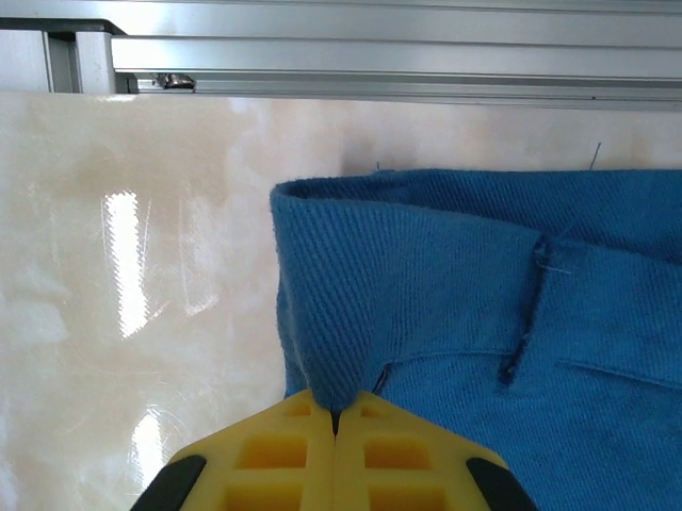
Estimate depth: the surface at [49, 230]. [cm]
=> About 12.1 cm.
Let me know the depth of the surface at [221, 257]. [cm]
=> About 12.5 cm.
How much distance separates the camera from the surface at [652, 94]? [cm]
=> About 12.5 cm.
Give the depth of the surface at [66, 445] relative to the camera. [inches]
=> About 5.3 in.
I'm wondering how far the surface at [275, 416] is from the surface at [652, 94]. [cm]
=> About 14.2 cm.
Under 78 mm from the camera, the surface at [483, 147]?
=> No.
